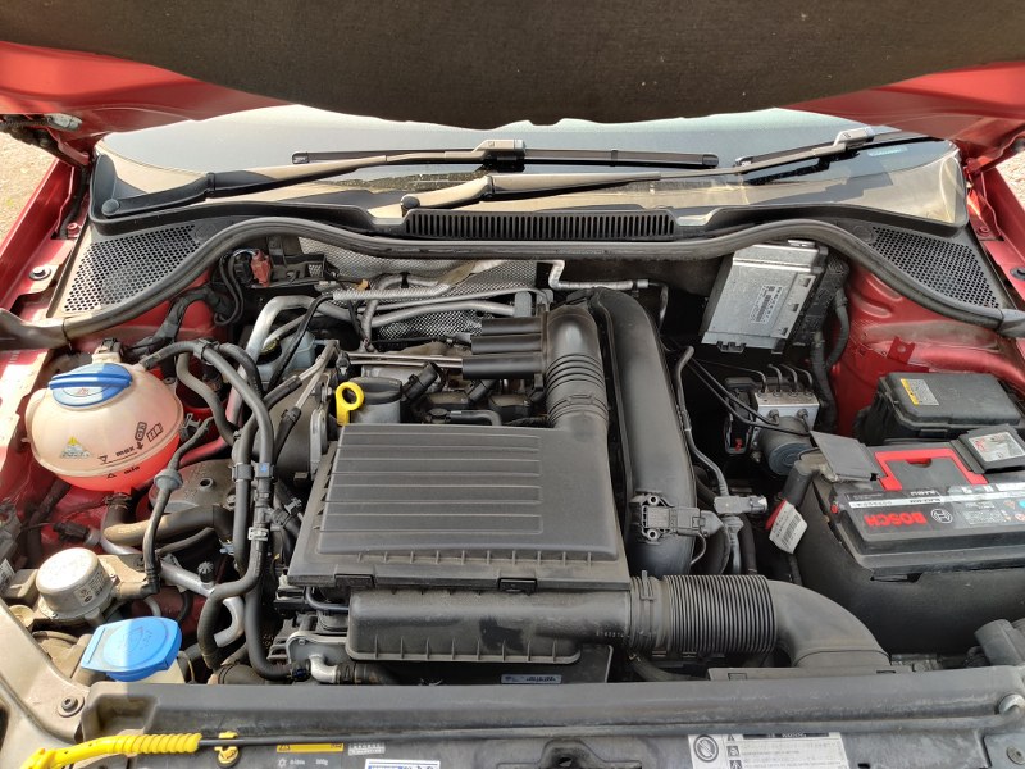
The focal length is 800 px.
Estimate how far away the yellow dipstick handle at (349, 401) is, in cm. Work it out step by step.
Opposite edges: (347, 381), (347, 425)
Physical size ≈ 5.2 cm
Size in the image = 425 - 381 = 44 px
Distance from the camera = focal length · physical size / size in the image = 800 · 5.2 / 44 = 94.5 cm
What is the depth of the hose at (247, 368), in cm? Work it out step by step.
Opposite edges: (219, 343), (264, 392)
Physical size ≈ 7.6 cm
Size in the image = √((264 - 219)² + (392 - 343)²) = 67 px
Distance from the camera = focal length · physical size / size in the image = 800 · 7.6 / 67 = 90.7 cm
